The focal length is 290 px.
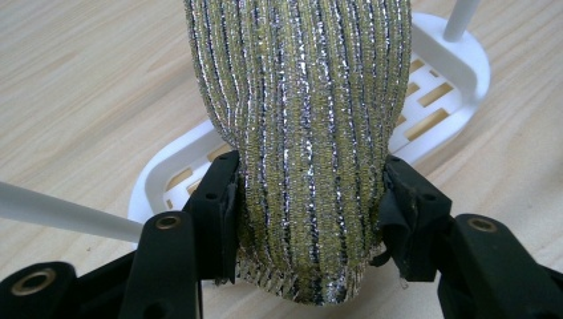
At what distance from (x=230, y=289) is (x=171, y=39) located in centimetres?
16.3

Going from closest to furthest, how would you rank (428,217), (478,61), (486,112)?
(428,217) < (478,61) < (486,112)

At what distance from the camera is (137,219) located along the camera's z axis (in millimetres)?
119

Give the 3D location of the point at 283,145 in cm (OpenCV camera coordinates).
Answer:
(0.1, -0.4, 7.8)

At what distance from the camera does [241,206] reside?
3.34 inches

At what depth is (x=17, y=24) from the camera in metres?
0.228

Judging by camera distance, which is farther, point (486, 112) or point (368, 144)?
point (486, 112)

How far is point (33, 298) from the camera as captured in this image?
0.162ft

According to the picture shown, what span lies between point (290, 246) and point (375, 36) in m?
0.063

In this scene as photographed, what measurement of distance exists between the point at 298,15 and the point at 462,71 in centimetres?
8.8

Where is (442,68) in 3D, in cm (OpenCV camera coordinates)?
(7.5, -4.2, 13.2)

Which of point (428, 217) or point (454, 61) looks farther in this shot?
point (454, 61)

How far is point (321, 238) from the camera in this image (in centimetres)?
7.7

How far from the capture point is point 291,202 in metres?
0.078

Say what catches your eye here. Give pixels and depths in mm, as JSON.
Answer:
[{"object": "glittery striped sponge", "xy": [299, 133], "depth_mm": 77}]

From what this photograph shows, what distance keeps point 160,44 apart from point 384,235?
0.613 ft

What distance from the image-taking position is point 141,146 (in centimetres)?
16.5

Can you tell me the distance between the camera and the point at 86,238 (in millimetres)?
148
